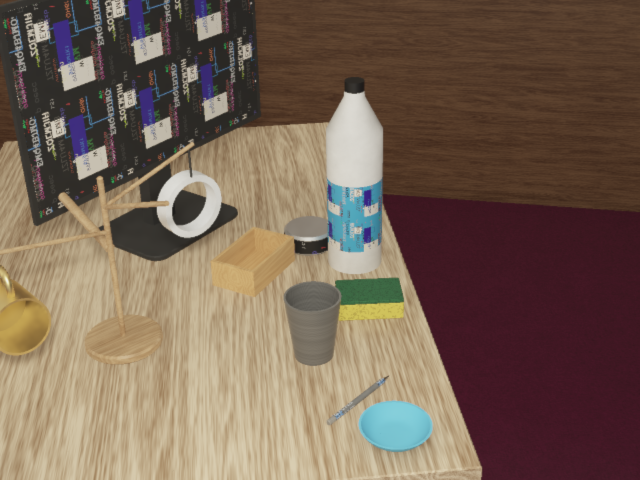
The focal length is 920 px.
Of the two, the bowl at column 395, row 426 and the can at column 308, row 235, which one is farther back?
It would be the can.
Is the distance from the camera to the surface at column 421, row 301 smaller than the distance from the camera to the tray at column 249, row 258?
No
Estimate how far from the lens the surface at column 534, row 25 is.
I'd estimate 3.4 m.
